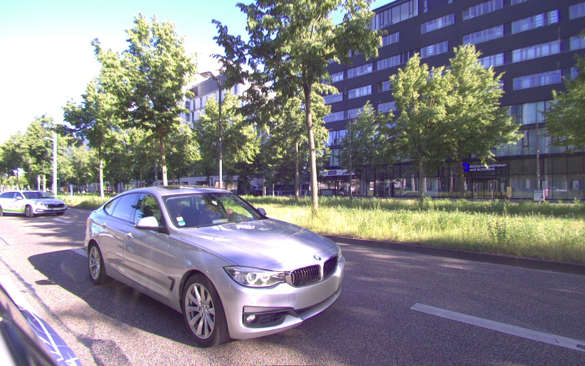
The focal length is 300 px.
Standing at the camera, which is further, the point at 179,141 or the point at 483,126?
the point at 179,141

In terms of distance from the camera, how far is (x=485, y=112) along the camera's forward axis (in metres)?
23.8

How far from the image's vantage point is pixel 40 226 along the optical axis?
491 inches

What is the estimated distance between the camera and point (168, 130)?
639 inches

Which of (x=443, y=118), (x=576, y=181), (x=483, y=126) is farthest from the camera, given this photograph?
(x=576, y=181)

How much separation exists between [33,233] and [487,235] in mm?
13929

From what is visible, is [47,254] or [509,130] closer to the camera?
[47,254]

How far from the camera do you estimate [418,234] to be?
7.28 metres

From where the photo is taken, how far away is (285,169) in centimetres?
3999

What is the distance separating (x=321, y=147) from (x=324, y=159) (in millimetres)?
10826

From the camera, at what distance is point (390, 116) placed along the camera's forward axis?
60.8ft

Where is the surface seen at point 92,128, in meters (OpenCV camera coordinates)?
(-15.28, -4.07, 23.76)

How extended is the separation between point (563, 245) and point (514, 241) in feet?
2.32

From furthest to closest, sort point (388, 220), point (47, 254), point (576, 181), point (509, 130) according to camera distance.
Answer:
point (576, 181), point (509, 130), point (388, 220), point (47, 254)

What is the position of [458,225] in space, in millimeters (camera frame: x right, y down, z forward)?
(4151, 1029, 7409)

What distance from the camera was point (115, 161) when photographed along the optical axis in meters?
53.2

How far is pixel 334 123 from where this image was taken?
169ft

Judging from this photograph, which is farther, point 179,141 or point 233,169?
point 233,169

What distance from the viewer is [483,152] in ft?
86.3

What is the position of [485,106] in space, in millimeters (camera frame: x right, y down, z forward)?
(16472, -6082, 25319)

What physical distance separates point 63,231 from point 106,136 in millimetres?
13639

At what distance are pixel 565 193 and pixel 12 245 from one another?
44.9 m

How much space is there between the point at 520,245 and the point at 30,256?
1030 cm
